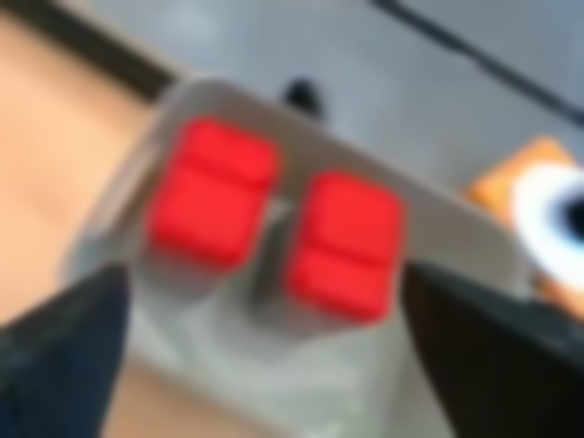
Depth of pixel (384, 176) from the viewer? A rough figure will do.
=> Around 11 inches.
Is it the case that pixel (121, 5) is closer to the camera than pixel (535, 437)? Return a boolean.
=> false
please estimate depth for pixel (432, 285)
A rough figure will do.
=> The depth is 4 inches.
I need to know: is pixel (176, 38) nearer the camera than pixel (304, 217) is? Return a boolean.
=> false
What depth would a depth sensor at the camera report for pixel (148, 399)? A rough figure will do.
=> It's 10 inches away.
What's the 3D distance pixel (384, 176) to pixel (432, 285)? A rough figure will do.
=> Roughly 7 inches in a straight line.
